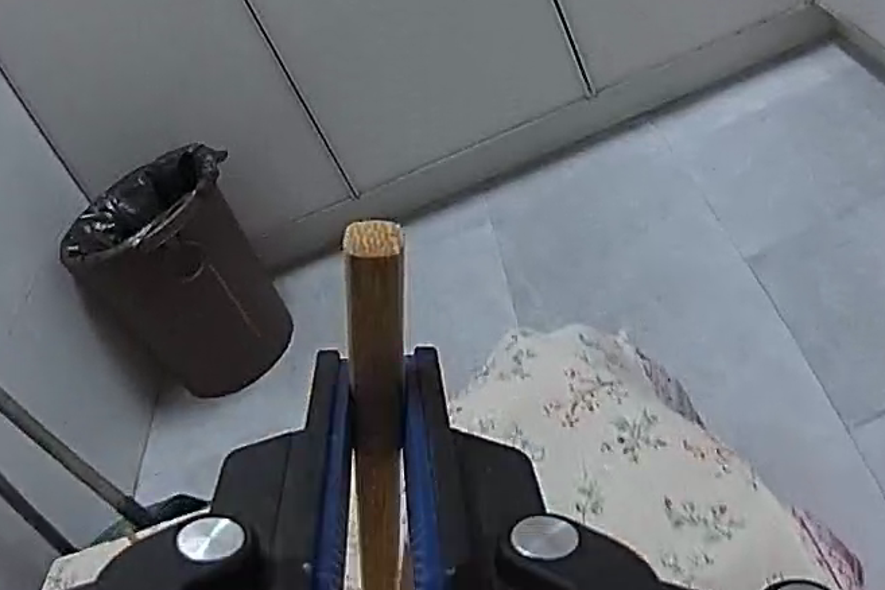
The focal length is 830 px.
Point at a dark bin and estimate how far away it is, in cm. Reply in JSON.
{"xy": [156, 248], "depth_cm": 105.8}
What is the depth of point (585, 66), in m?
1.240
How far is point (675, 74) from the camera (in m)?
1.253
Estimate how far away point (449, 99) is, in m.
1.259
